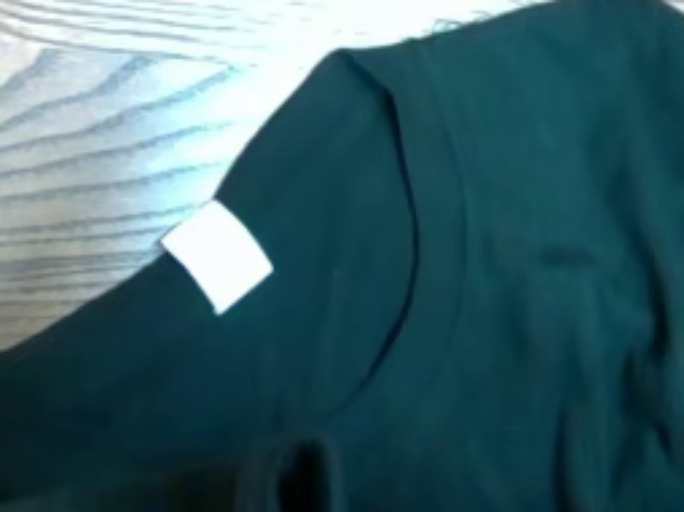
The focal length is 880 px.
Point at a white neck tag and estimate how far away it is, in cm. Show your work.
Location: (213, 245)
Endpoints: (190, 218), (246, 290)
Size in pixels = sqrt((246 - 190)^2 + (290 - 218)^2) = 91 px
True size ≈ 3.3 cm
Depth = focal length * true size / size in pixels = 880 * 3.3 / 91 = 31.9 cm
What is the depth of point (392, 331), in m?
0.328
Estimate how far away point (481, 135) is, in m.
0.326
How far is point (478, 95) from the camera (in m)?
0.326
